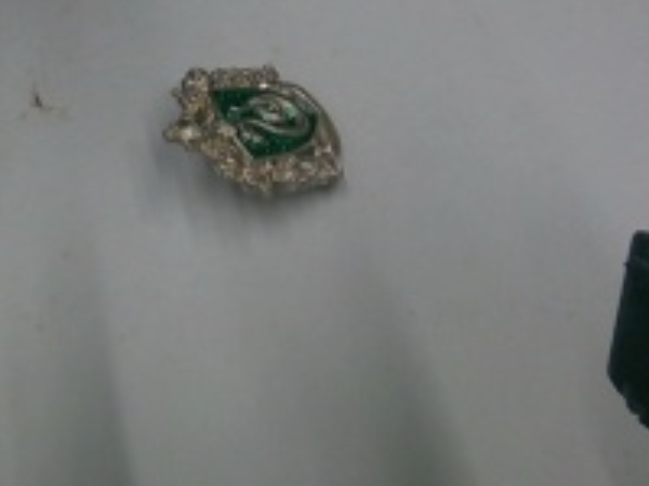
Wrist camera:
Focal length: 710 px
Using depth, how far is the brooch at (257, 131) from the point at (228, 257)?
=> 2.5 centimeters
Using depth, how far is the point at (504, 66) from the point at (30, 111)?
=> 10.5 centimeters
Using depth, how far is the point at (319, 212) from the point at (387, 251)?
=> 1.5 centimeters
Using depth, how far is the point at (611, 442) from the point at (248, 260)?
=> 6.9 centimeters
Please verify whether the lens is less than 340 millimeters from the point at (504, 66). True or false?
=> True
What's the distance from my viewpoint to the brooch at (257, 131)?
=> 13.4 centimeters
